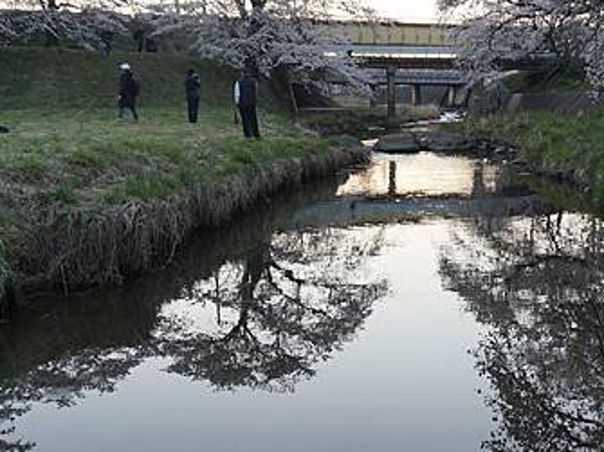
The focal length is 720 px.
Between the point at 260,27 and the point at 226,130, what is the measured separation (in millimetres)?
13300

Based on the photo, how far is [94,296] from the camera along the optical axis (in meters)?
7.63

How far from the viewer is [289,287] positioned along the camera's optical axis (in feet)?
27.6

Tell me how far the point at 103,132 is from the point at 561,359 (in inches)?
423

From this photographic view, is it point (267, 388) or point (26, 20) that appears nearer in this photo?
point (267, 388)

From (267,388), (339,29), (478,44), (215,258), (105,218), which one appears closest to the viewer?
(267,388)

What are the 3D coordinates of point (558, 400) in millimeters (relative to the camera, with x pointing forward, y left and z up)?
(4980, -1827, -1251)

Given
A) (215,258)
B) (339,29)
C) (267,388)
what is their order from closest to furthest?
(267,388) < (215,258) < (339,29)

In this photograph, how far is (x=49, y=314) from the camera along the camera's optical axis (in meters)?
7.04

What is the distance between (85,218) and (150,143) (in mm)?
4221

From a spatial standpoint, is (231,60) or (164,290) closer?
(164,290)

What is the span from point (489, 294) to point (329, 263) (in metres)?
2.49

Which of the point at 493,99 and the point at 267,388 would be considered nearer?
the point at 267,388

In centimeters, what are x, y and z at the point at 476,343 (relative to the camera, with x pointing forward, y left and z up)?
(623, -155, -104)

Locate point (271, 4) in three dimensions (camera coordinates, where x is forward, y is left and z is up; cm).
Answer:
(2899, 120, 892)

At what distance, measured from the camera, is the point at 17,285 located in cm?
714

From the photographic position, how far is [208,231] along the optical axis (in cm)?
1062

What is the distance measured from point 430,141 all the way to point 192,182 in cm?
1603

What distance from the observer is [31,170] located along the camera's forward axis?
8.69m

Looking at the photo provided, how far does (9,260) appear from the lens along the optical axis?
23.4 feet

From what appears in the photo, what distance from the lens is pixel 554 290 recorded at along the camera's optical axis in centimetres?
747

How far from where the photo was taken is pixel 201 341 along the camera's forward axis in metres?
6.69

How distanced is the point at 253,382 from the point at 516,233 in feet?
19.9
